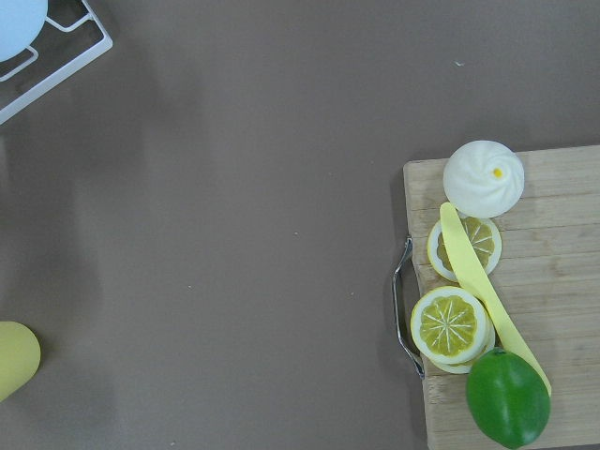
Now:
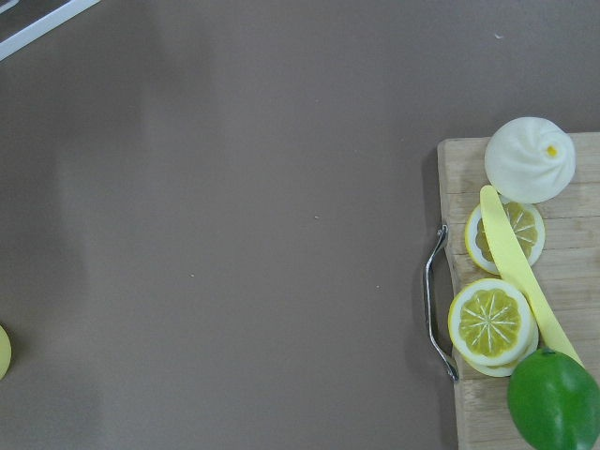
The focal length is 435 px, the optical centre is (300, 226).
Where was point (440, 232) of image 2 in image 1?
[406, 245]
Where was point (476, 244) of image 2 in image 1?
[437, 255]
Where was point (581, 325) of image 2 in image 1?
[538, 327]
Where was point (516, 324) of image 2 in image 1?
[472, 327]
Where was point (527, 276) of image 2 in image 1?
[483, 283]
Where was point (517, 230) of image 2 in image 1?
[474, 242]
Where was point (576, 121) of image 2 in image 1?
[536, 138]
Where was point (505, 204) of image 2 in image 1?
[463, 219]
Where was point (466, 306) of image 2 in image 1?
[426, 311]
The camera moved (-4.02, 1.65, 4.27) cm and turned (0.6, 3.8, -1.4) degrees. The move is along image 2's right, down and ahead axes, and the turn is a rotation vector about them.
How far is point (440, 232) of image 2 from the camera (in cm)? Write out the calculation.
In image 1: (406, 245)
Lens distortion: small
With the camera's turn undone = (406, 245) rotated by (-0.6, -3.8, 1.4) degrees = (375, 251)
Disparity in x = 375 - 440 = -65 px
Pixels from centre = 375 - 300 = 75 px
Depth = (focal length * move right - pixels from centre * move ahead) / disparity = (435 * (-4.02) - 75 * 4.27) / (-65) = (-1748.7 - 320.25) / (-65) = -2068.95 / (-65) = 31.8 cm
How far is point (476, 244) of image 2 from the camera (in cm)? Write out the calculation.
In image 1: (437, 255)
Lens distortion: small
With the camera's turn undone = (437, 255) rotated by (-0.6, -3.8, 1.4) degrees = (405, 262)
Disparity in x = 405 - 476 = -71 px
Pixels from centre = 405 - 300 = 105 px
Depth = (focal length * move right - pixels from centre * move ahead) / disparity = (435 * (-4.02) - 105 * 4.27) / (-71) = (-1748.7 - 448.35) / (-71) = -2197.05 / (-71) = 30.9 cm
